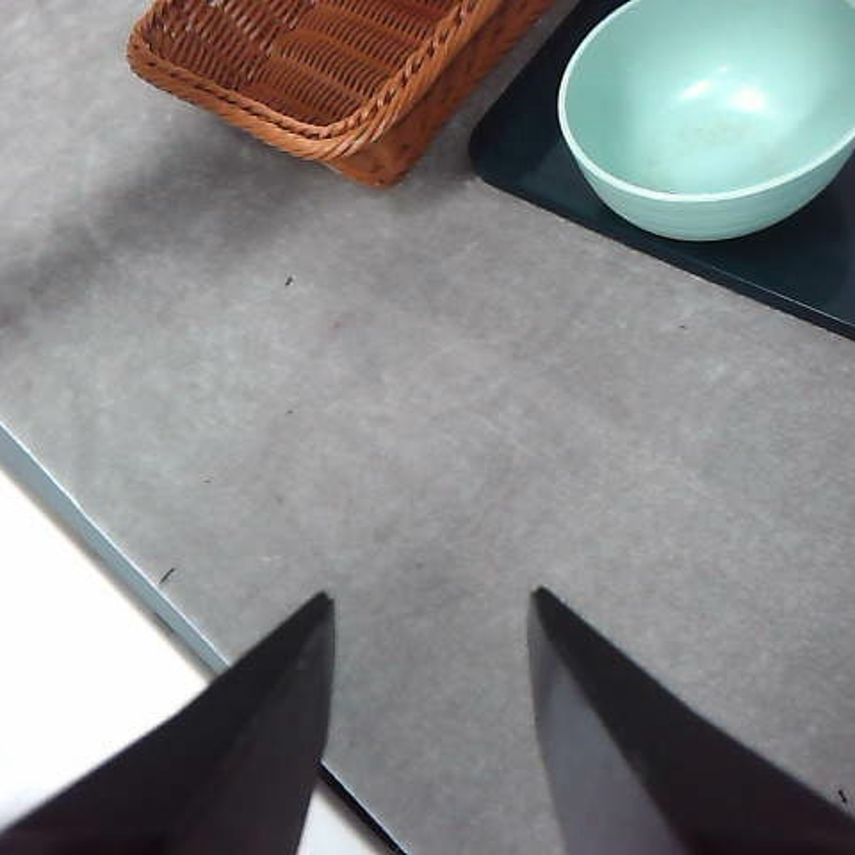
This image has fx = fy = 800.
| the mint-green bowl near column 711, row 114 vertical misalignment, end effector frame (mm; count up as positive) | +71 |
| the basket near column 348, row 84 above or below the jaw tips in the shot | above |
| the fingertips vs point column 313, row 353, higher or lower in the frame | lower |
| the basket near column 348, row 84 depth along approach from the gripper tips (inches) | 15.2 |
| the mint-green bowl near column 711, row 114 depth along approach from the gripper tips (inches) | 11.4 |
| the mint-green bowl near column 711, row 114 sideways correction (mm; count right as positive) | +129 |
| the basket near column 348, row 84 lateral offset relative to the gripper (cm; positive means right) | -4.4 |
